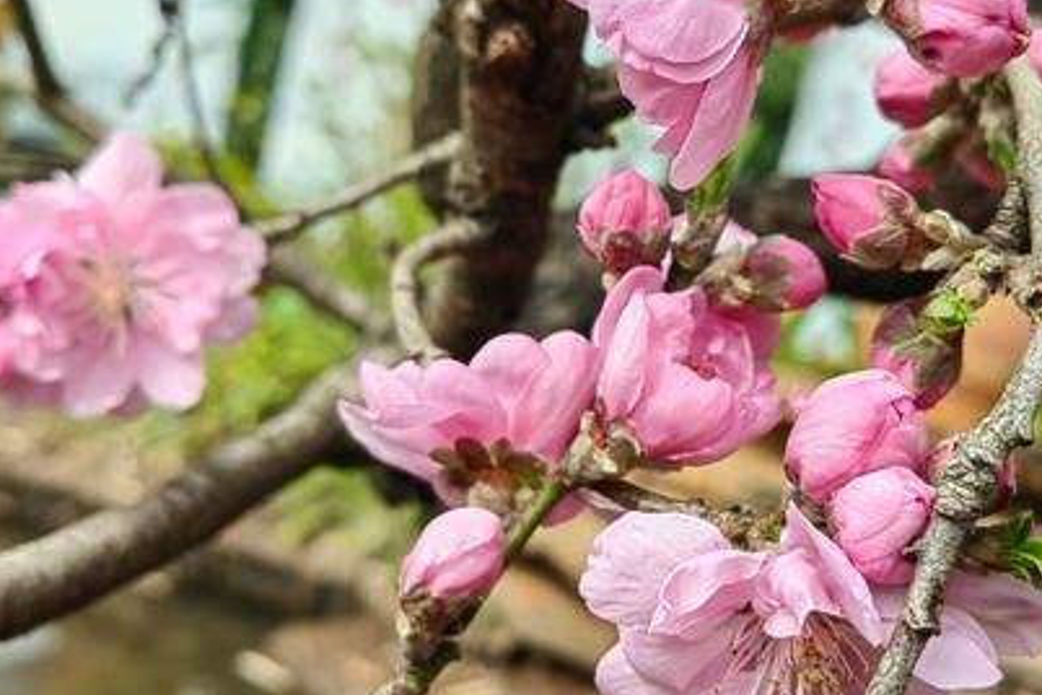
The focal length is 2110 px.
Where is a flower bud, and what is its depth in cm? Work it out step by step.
Location: (854, 431)
Opposite edges: (786, 465), (913, 400)
Size in pixels = √((913 − 786)² + (465 − 400)²) = 143 px
Physical size ≈ 1.3 cm
Distance = focal length × physical size ÷ size in pixels = 2110 × 1.3 ÷ 143 = 19.2 cm
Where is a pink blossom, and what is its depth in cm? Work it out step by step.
Location: (773, 649)
Opposite edges: (613, 649), (1038, 644)
Size in pixels = √((1038 − 613)² + (649 − 644)²) = 425 px
Physical size ≈ 3.9 cm
Distance = focal length × physical size ÷ size in pixels = 2110 × 3.9 ÷ 425 = 19.4 cm
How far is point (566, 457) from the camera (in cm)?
20.7
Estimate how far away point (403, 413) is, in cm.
20.8
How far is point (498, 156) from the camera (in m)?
0.290
